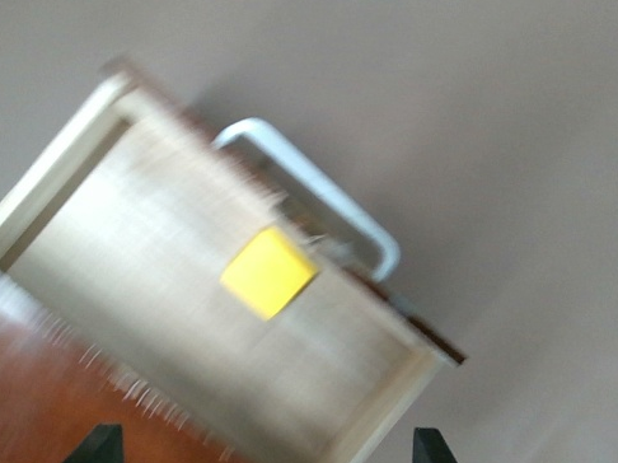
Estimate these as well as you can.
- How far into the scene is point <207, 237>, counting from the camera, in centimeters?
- Roughly 40 cm.
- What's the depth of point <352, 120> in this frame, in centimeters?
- 53 cm.
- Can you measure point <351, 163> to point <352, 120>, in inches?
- It comes to 2 in.
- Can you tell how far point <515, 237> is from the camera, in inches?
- Approximately 22 in.
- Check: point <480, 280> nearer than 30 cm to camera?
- no
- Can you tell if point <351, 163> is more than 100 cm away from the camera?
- no
